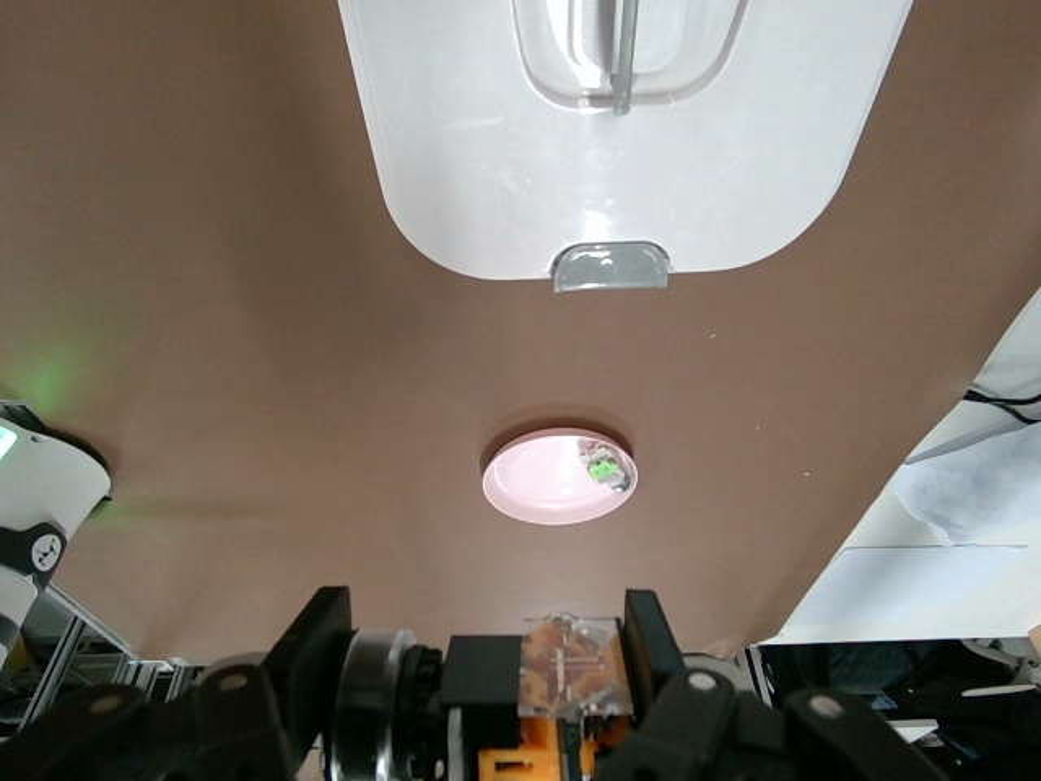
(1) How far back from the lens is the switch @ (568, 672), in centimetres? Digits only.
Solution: 12.9
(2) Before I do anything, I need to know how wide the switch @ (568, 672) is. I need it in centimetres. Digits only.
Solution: 2.2
